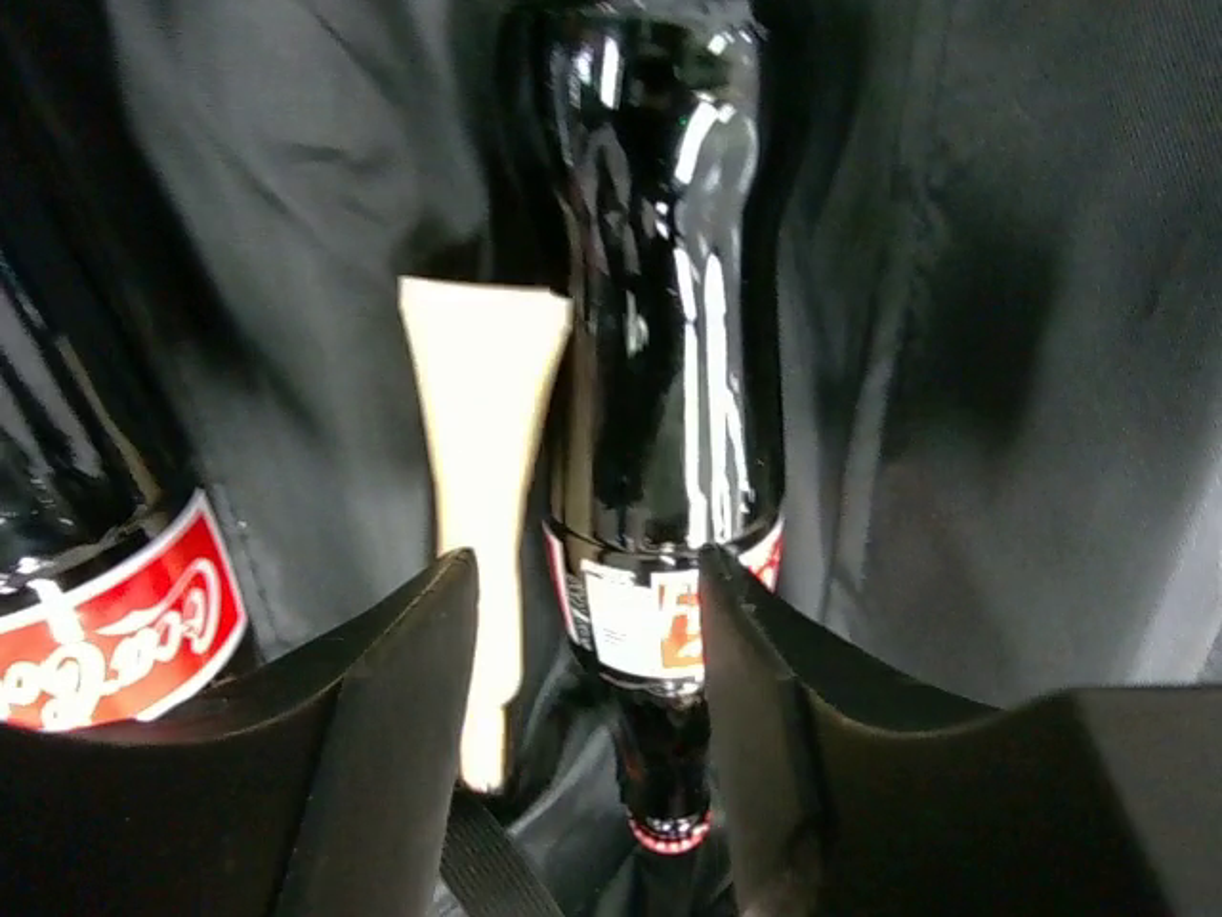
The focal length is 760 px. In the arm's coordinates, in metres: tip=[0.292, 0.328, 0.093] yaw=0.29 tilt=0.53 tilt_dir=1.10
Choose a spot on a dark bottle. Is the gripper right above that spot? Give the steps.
Dark bottle: at (669, 459)
Spot straight below the gripper: (546, 495)
Error right in the picture ≈ 0.023 m
Error up in the picture ≈ 0.013 m
Picture right, in the arm's axes = (cos(yaw), sin(yaw)) = (cos(0.29), sin(0.29)) = (0.958, 0.286)
Picture up, in the arm's axes = (-sin(yaw), cos(yaw)) = (-0.286, 0.958)
Move = error right · picture right + error up · picture up = 0.023 · (0.958, 0.286) + 0.013 · (-0.286, 0.958) = (0.018, 0.019) m
Target = tip + move = (0.292, 0.328) + (0.018, 0.019) = (0.310, 0.347) m
Distance to move = √(0.018² + 0.019²) = 0.026 m
Lined up (within 0.02 m)? 0.026 ≥ 0.02, so no
